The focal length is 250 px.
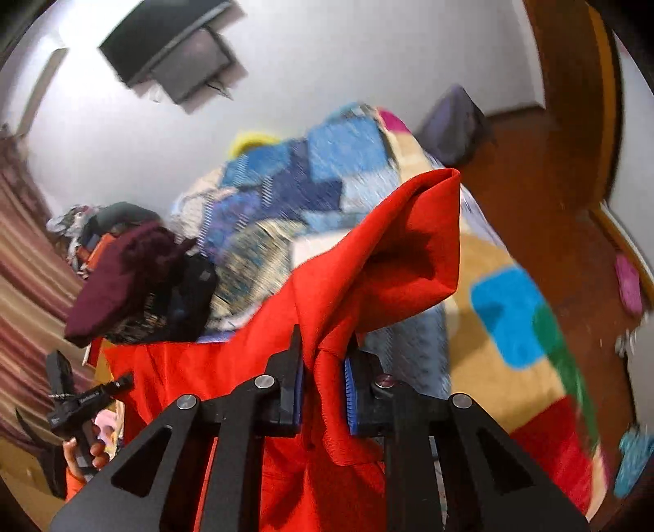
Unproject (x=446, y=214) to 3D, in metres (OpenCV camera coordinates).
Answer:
(0.056, -0.026, 0.099)

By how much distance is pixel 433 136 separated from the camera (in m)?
1.041

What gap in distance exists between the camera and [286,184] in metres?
0.584

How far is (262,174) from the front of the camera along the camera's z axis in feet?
2.077

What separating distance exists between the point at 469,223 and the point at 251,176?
567 mm

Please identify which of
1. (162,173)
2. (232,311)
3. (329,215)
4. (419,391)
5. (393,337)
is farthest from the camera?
(162,173)

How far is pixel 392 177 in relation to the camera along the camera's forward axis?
1.627ft

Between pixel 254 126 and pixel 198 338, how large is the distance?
117.5cm

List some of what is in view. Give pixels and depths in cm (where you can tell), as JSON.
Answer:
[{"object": "dark bag", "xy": [454, 119], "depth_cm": 93.4}, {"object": "red garment", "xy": [368, 262]}, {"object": "wall TV", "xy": [160, 35]}, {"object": "patchwork bedspread", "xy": [286, 192], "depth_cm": 57.3}]

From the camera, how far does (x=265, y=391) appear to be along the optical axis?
0.071 metres

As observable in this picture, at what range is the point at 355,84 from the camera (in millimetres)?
1029

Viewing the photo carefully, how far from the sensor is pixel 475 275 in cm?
22.7

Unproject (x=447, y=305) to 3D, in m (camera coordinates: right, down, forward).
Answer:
(0.124, 0.031, 0.219)

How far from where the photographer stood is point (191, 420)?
0.057m

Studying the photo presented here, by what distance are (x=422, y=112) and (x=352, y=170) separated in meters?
1.060

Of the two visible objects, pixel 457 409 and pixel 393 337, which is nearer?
pixel 457 409

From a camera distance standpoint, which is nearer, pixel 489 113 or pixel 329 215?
pixel 329 215

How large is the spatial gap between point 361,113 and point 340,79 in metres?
0.688
